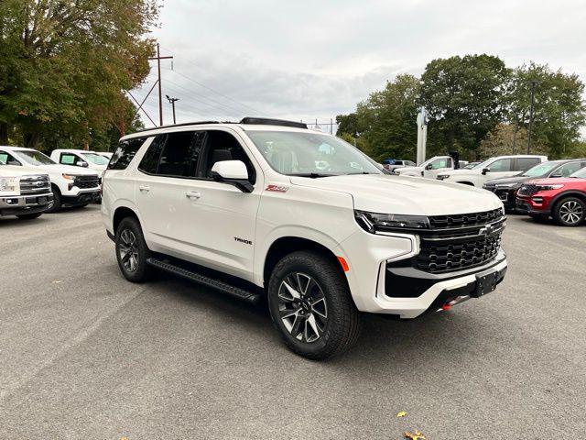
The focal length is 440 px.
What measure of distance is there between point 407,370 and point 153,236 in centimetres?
315

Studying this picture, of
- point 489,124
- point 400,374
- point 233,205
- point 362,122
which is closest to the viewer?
point 400,374

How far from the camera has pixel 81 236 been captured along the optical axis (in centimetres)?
907

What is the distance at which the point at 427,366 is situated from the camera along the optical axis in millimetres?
3402

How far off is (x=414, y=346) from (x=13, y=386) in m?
3.07

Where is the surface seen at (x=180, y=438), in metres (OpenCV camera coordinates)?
(-0.64, 1.25, 2.52)

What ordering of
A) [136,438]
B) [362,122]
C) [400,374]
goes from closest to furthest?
[136,438] < [400,374] < [362,122]

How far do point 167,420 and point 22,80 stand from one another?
66.7 ft

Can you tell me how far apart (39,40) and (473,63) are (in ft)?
165

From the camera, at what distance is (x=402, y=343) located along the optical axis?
381 centimetres

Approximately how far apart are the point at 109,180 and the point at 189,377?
3542 mm

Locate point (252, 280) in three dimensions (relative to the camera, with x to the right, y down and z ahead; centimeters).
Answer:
(-36, 54, 387)

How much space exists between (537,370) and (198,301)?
3325mm

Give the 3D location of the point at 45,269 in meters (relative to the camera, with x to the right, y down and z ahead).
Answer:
(-3.57, 0.72, 6.31)

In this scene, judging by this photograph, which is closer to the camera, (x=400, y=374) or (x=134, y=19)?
(x=400, y=374)

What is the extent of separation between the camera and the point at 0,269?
6.32 metres

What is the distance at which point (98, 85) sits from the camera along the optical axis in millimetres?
22141

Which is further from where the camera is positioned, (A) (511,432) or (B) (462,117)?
(B) (462,117)

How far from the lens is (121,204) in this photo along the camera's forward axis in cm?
555

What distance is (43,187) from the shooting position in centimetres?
1060

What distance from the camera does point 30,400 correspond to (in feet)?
9.50

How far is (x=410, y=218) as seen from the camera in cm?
294
